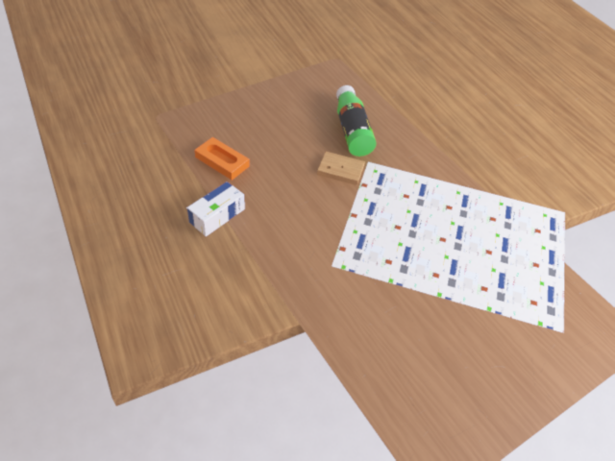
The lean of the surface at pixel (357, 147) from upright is 0 deg.
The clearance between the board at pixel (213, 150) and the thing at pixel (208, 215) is 0.03 metres.
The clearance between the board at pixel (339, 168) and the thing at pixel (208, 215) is 0.13 metres.
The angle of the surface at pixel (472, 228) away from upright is 90 deg.
